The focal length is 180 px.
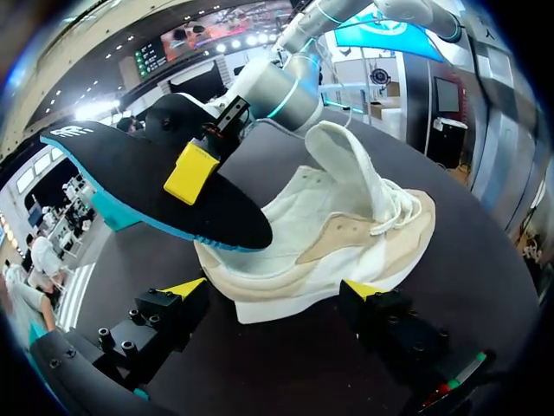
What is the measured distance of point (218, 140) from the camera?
0.162 meters

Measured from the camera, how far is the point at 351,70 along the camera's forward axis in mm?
2925

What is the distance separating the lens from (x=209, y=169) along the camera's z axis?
0.114 m

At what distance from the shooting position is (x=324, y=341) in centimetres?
14.8

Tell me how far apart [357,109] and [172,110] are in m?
4.387

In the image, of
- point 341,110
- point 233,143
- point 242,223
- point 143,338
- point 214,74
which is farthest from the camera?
point 214,74

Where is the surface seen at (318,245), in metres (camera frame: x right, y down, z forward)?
(0.030, 0.023, 0.122)

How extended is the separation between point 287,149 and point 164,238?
0.402 metres

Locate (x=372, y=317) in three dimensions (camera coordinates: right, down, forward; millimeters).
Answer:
(43, 47, 63)

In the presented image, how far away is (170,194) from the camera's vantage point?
9.4 cm

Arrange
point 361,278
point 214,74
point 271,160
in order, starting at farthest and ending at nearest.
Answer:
point 214,74, point 271,160, point 361,278

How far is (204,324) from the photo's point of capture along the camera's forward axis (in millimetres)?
186

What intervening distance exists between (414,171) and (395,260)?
290 millimetres

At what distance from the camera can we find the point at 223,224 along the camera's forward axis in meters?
0.110

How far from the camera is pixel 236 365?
142 mm

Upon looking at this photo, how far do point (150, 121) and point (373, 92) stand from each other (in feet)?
10.068

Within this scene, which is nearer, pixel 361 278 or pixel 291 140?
pixel 361 278

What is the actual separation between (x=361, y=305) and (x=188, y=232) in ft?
0.317

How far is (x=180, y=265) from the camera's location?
0.269m

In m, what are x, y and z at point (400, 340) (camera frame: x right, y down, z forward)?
(0.045, 0.046, 0.042)

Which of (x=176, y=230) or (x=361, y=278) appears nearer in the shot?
(x=176, y=230)

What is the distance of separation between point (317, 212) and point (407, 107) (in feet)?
6.471
